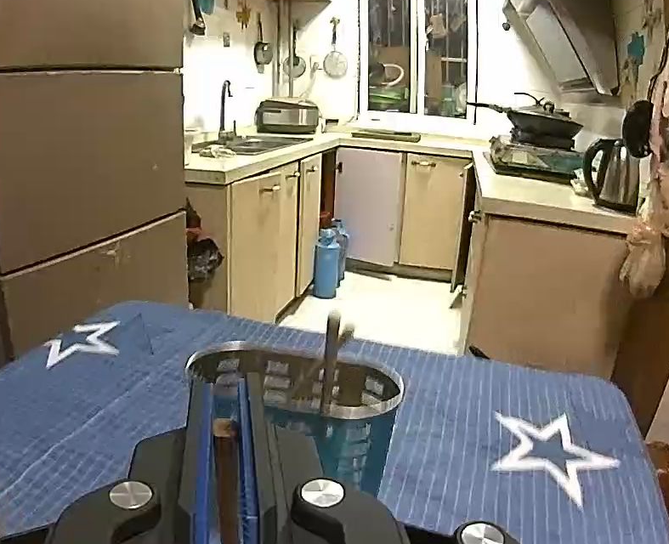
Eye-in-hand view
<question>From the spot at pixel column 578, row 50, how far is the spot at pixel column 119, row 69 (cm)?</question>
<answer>165.7 cm.</answer>
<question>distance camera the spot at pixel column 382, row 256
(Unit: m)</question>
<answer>3.118 m.</answer>
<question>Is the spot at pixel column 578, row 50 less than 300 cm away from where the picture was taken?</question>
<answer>Yes.</answer>
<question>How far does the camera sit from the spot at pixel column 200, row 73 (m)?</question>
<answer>2.361 m.</answer>
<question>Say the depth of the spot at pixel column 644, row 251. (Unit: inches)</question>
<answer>46.4 in.</answer>
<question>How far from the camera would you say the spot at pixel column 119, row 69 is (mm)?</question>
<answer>927 mm.</answer>
